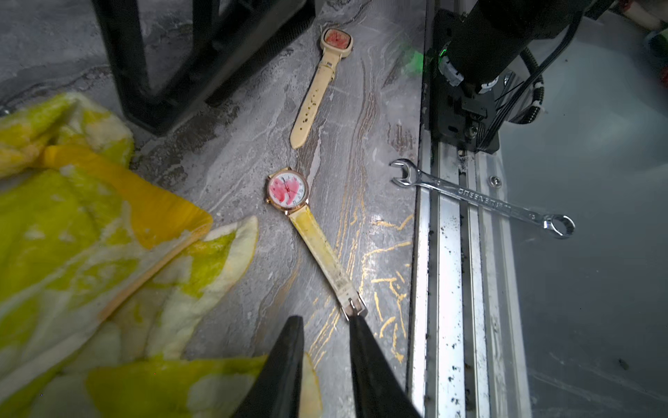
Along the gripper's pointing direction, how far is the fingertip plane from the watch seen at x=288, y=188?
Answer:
4.1 in.
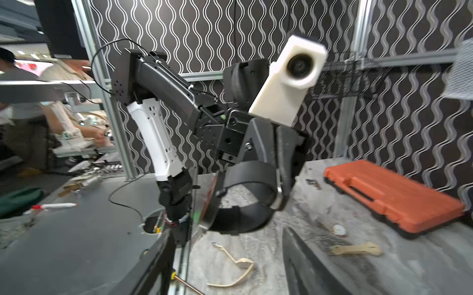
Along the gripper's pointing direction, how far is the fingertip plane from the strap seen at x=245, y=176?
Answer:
0.9 in.
